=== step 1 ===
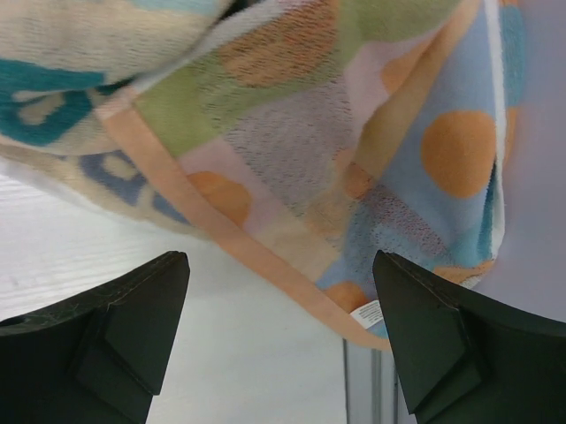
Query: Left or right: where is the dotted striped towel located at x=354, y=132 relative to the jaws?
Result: right
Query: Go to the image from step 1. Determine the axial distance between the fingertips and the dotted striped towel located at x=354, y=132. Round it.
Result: approximately 6 cm
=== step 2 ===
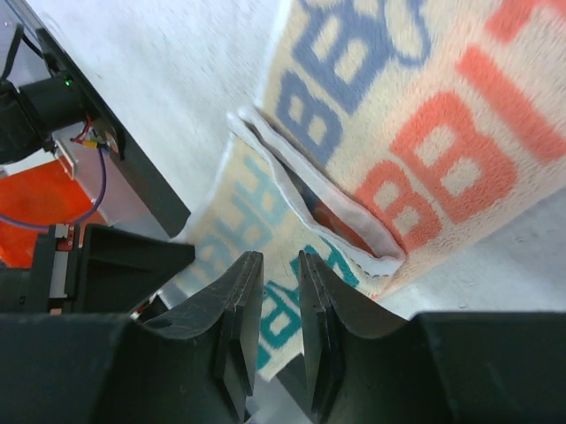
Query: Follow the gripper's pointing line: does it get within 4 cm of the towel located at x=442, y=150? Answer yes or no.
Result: no
